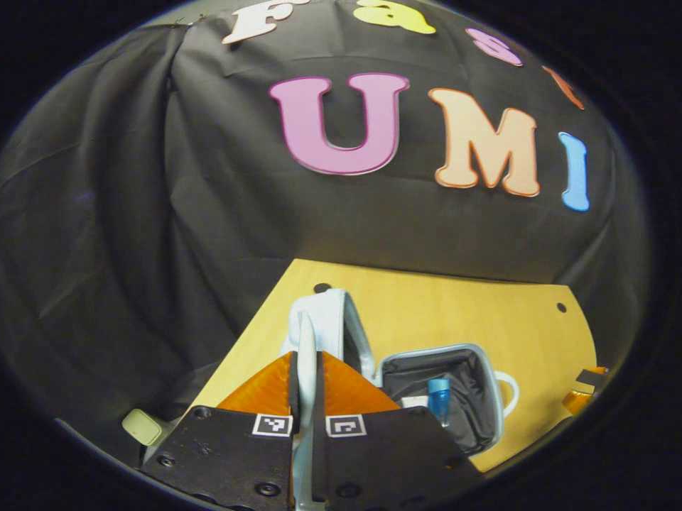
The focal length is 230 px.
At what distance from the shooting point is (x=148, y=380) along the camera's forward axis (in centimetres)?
44.8

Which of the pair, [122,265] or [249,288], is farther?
[249,288]

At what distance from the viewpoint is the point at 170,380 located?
0.55 metres

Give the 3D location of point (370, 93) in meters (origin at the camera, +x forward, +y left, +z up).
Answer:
(0.375, -0.081, 0.401)

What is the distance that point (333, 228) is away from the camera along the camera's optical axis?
2.067ft

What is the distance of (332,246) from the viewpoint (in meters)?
0.67

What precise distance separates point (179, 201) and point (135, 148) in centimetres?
26.0

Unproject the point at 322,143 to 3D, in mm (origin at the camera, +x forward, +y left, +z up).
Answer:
(474, 34, 301)

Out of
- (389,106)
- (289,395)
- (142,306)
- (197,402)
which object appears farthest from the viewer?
(142,306)

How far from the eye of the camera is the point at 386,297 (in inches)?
24.10

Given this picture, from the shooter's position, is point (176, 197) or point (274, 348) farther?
point (176, 197)

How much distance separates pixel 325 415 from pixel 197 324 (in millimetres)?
873

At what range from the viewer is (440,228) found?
573 millimetres

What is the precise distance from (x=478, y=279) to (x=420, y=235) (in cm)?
30.0

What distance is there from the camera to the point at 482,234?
1.824 feet

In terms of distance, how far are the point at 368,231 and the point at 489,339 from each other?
1.547 ft

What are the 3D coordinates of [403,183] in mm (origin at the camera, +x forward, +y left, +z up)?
(513, -156, 196)

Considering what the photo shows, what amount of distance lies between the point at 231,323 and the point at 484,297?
0.97 metres

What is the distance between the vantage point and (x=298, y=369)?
108mm

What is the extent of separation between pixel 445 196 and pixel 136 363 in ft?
3.50

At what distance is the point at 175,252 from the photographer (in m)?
0.60

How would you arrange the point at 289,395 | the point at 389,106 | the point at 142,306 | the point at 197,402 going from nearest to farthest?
the point at 289,395
the point at 197,402
the point at 389,106
the point at 142,306

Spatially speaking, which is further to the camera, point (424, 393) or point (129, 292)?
point (129, 292)
